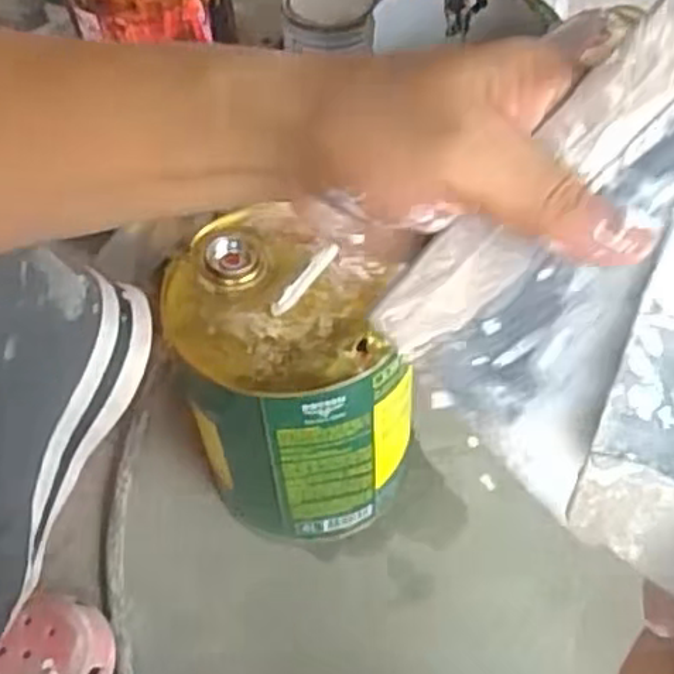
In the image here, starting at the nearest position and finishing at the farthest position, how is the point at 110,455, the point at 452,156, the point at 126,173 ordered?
the point at 452,156, the point at 126,173, the point at 110,455

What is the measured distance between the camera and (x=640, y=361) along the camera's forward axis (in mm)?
236

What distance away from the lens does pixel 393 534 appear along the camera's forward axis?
0.703 meters

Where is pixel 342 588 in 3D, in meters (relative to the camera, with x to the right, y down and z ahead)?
(0.004, 0.191, 0.668)

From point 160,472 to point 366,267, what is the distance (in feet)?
0.907

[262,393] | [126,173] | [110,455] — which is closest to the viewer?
[126,173]

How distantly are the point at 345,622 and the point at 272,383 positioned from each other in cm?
22.3

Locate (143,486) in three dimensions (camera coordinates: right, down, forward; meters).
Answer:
(-0.160, 0.124, 0.725)

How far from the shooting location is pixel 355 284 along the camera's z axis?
57.4cm

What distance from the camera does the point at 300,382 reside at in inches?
21.16

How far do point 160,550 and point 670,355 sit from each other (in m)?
0.533

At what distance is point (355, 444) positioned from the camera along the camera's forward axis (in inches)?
23.71

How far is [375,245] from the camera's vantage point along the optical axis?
11.28 inches

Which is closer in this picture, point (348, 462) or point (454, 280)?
point (454, 280)

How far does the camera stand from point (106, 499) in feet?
2.376

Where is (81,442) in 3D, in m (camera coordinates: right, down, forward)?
(-0.122, 0.051, 0.420)

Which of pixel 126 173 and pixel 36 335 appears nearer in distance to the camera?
pixel 126 173

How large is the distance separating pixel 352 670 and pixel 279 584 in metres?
0.083

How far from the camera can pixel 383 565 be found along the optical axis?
2.233 feet

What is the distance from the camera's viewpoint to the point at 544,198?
233 millimetres

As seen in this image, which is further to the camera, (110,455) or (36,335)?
(110,455)

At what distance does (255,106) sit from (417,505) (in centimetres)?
51.1

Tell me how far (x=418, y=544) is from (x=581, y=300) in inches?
18.34
